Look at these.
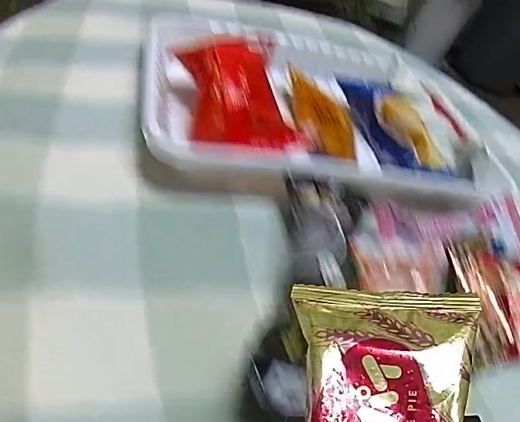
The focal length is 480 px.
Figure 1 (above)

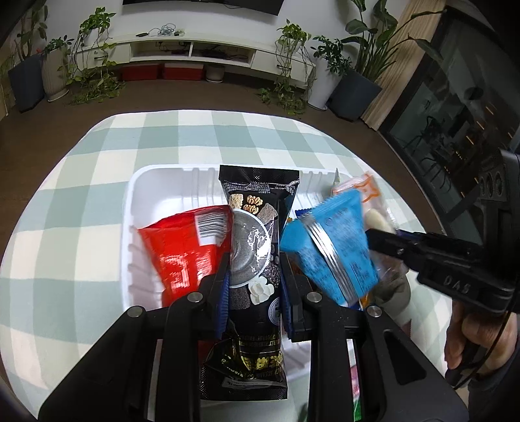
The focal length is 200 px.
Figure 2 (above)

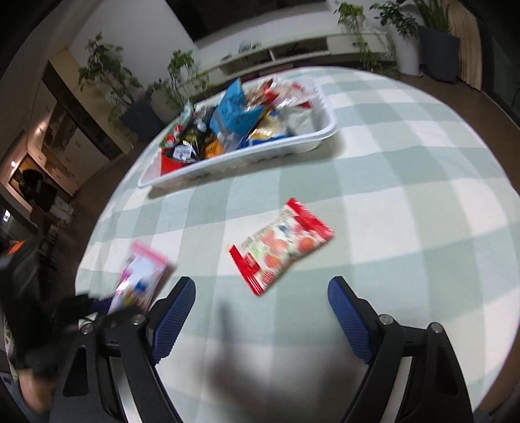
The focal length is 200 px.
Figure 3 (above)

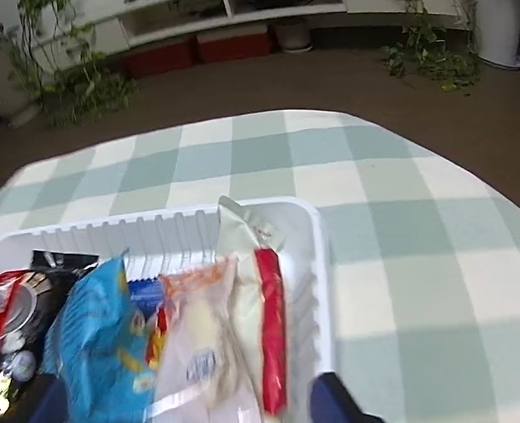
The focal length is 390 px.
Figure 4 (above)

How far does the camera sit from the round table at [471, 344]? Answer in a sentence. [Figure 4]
The estimated depth of the round table at [471, 344] from the camera is 0.187 m.
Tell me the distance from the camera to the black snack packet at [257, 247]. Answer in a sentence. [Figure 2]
Measured from the camera, the black snack packet at [257, 247] is 0.100 m away.
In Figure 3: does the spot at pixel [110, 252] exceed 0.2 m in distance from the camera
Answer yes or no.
Yes.
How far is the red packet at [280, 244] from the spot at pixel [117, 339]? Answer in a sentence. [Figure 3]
From the red packet at [280, 244] to the spot at pixel [117, 339] it is 0.114 m.
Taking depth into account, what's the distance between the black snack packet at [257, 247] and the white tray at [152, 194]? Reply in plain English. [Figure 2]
Straight-line distance, the black snack packet at [257, 247] to the white tray at [152, 194]: 0.125 m.
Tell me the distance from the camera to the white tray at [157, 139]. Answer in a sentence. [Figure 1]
The white tray at [157, 139] lies at roughly 0.245 m from the camera.
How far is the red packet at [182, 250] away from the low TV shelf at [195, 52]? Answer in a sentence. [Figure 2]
In the real scene, the red packet at [182, 250] and the low TV shelf at [195, 52] are separated by 1.782 m, point to point.
